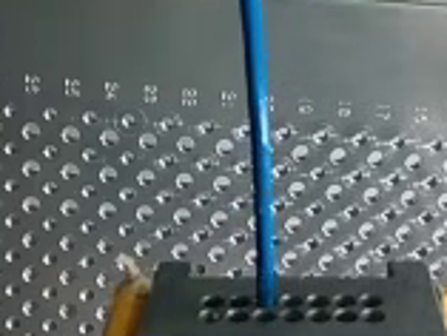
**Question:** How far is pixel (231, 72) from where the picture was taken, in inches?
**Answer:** I'd say 17.2 inches.

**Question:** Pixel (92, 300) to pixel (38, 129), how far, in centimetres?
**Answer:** About 9.9 centimetres.

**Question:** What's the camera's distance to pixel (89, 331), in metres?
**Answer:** That's 0.482 metres.

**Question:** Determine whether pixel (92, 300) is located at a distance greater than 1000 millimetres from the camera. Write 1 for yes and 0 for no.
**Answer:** 0

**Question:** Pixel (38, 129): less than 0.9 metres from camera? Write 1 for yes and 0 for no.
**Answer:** 1

